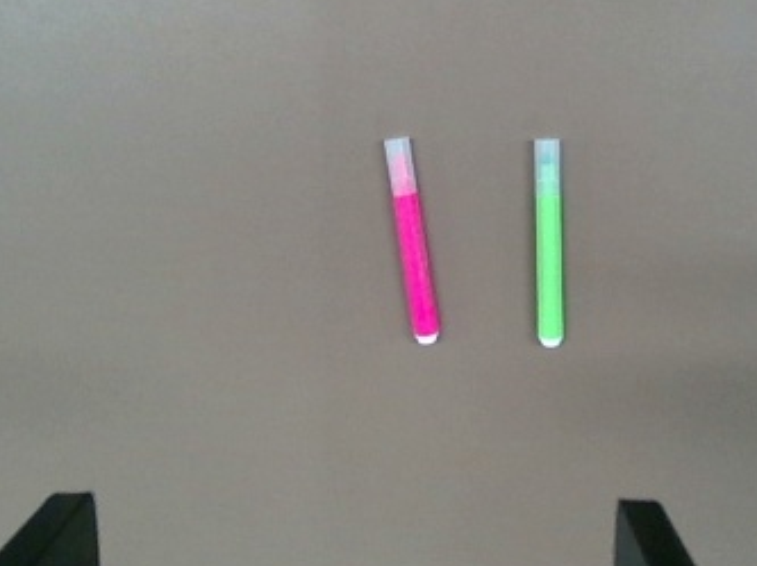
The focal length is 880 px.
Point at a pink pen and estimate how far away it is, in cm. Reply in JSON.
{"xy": [401, 151], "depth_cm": 54.8}
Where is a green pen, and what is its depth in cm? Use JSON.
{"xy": [546, 151], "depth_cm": 54.4}
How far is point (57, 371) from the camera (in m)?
0.58
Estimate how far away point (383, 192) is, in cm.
55.6
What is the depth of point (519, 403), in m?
0.57
